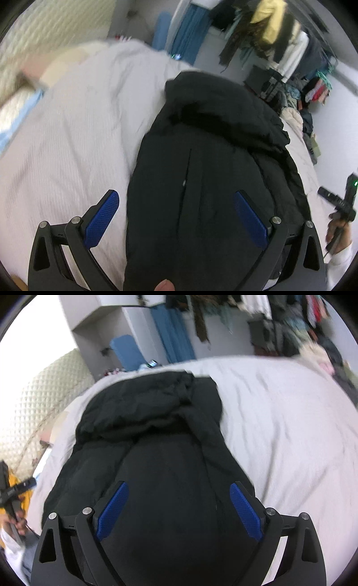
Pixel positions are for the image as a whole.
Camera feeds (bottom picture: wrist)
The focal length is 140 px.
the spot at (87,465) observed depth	32.6 cm
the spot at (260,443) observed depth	26.9 cm
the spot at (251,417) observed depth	32.8 cm
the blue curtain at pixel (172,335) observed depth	158.7 cm
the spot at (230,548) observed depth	13.3 cm
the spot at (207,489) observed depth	21.0 cm
